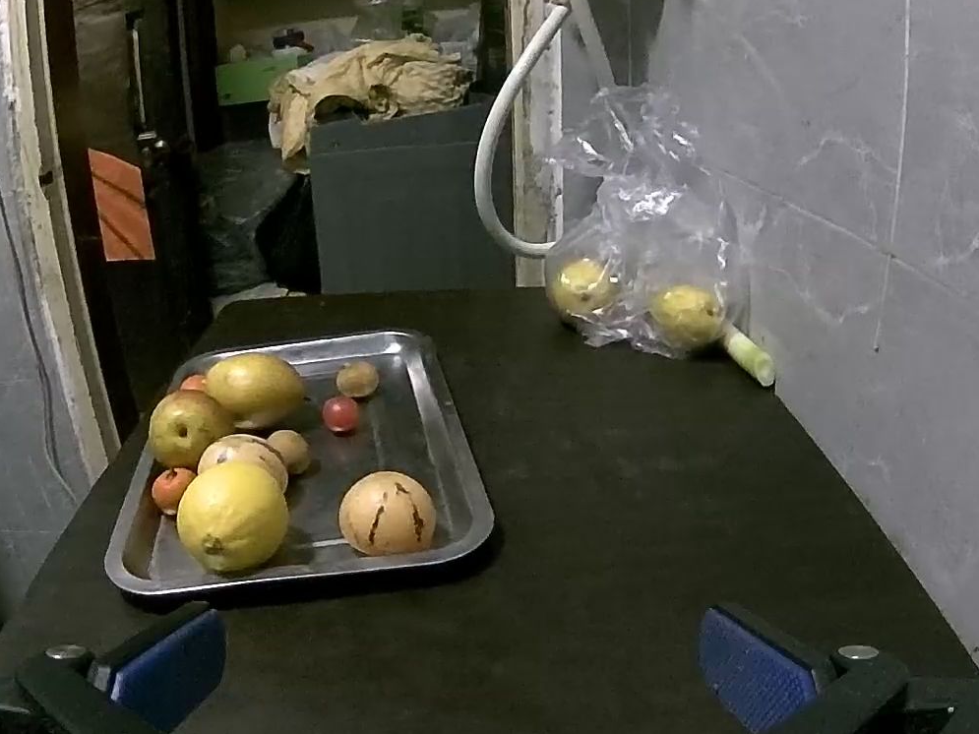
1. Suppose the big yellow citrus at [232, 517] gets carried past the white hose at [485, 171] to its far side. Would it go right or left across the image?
right
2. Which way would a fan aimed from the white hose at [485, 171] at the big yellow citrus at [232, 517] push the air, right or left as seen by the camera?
left
